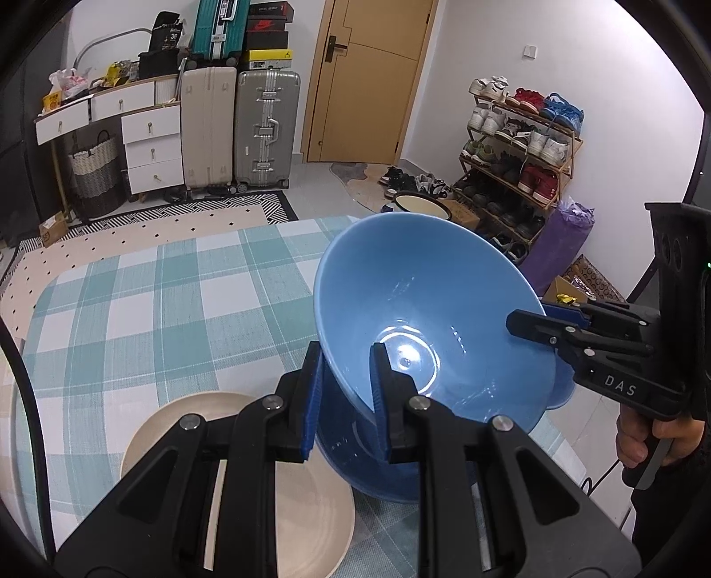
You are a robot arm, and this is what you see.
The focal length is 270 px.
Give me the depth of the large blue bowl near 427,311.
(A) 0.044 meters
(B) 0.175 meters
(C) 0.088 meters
B

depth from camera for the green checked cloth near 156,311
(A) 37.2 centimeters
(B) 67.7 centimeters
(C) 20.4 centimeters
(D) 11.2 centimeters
A

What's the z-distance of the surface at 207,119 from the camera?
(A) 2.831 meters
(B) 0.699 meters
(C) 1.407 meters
C

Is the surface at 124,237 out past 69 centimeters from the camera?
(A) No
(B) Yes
B

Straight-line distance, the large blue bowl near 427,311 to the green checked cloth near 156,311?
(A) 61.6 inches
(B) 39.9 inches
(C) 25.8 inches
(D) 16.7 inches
D

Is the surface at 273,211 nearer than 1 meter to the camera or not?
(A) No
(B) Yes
A

